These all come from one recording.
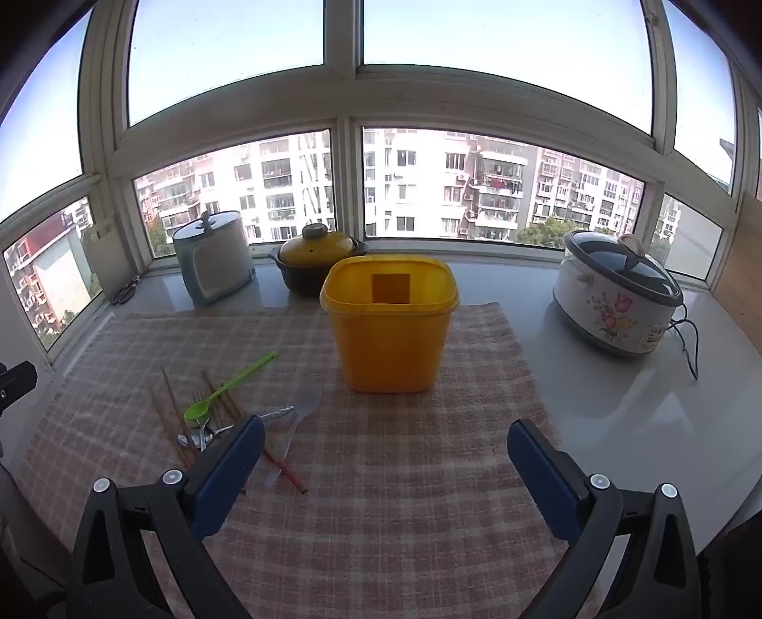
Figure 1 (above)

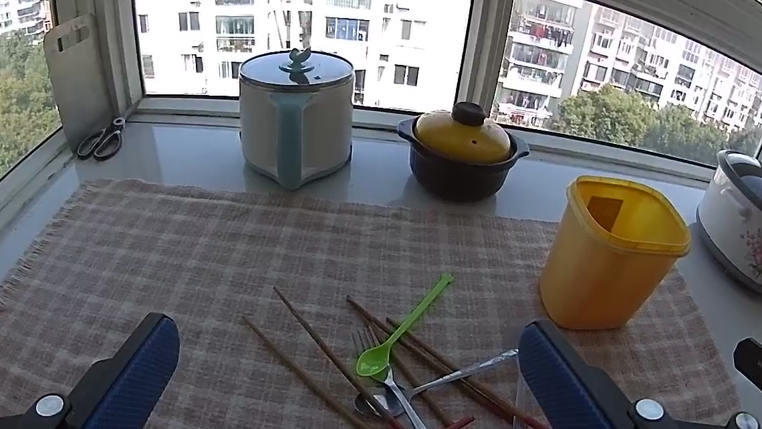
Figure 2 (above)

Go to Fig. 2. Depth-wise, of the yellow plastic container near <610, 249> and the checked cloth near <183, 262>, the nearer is the yellow plastic container.
